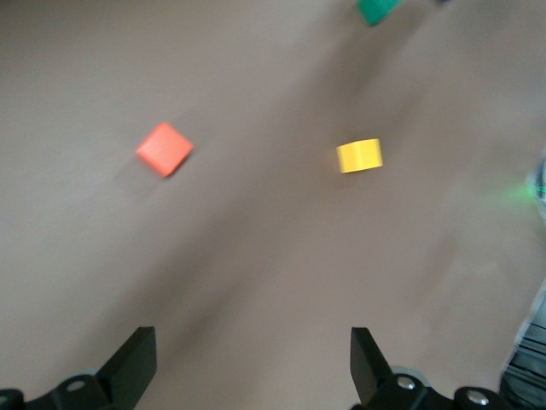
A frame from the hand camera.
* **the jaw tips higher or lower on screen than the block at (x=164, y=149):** lower
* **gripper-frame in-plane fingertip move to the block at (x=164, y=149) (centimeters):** left 13.5, up 11.5
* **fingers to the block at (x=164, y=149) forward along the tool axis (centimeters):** 27.7
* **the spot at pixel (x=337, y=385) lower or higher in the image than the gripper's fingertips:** lower
